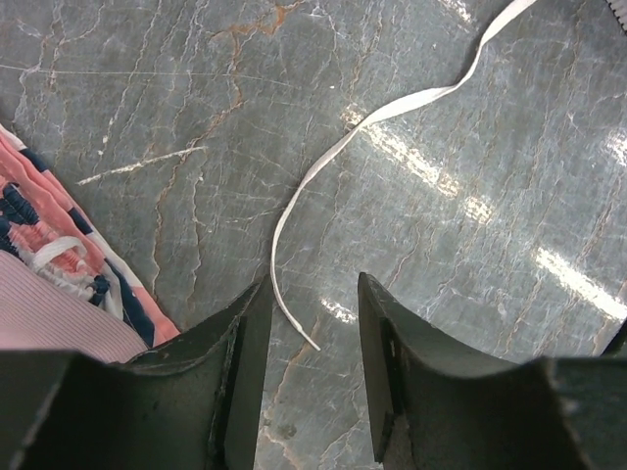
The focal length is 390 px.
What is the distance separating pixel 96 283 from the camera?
7.62 inches

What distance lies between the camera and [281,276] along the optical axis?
22.0 cm

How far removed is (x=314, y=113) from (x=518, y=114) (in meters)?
0.123

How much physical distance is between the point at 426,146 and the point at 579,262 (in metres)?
0.131

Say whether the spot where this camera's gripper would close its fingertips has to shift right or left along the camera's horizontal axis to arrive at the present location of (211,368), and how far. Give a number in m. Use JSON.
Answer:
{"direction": "left", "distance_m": 0.018}

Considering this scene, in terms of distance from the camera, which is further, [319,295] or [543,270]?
[543,270]

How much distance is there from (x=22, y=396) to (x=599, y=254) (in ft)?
0.991

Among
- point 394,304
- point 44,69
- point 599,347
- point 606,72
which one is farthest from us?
point 599,347

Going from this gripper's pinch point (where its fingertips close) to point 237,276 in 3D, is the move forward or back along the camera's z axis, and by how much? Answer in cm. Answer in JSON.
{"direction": "forward", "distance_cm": 6.7}

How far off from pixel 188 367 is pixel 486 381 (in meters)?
0.046

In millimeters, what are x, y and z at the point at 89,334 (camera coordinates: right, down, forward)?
(-107, 45, 177)

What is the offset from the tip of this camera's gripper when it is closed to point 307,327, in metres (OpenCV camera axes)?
(-0.005, 0.035, 0.078)

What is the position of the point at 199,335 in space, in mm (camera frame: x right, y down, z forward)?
(-28, 23, 89)

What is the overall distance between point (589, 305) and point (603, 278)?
2.0cm

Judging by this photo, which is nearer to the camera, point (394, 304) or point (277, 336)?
point (394, 304)

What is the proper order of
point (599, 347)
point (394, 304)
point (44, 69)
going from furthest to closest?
point (599, 347) > point (44, 69) > point (394, 304)

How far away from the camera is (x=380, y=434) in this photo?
9.8cm

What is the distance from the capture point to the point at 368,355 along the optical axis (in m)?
0.120

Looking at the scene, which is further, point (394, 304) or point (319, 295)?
point (319, 295)

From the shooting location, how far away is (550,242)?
0.798 feet

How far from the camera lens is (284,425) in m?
0.234

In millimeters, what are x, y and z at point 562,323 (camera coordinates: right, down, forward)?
(162, 58, 253)

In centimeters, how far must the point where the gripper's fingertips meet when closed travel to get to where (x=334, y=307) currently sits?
8.3

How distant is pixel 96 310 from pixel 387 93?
7.32 inches

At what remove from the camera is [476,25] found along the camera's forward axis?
21.6 centimetres

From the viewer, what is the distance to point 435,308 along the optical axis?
0.238m

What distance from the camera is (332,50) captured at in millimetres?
207
